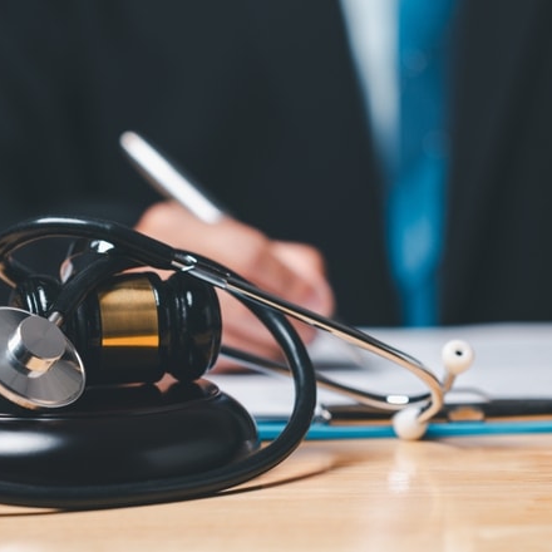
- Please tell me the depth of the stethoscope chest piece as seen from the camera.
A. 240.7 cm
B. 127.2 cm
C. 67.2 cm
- C.
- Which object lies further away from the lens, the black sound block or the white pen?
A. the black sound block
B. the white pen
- B.
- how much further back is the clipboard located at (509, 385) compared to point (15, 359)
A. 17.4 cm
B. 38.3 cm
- A.
